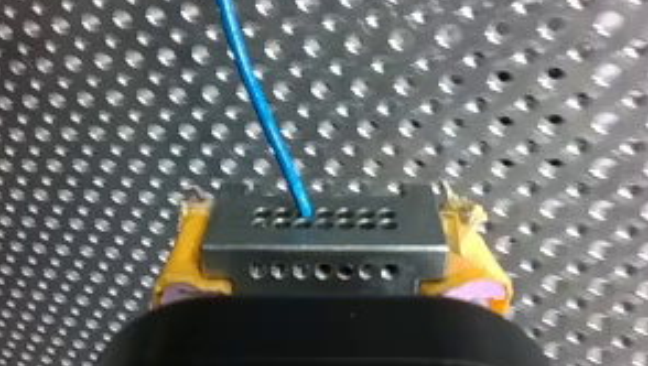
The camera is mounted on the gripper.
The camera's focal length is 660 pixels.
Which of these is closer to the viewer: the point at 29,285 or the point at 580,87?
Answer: the point at 580,87
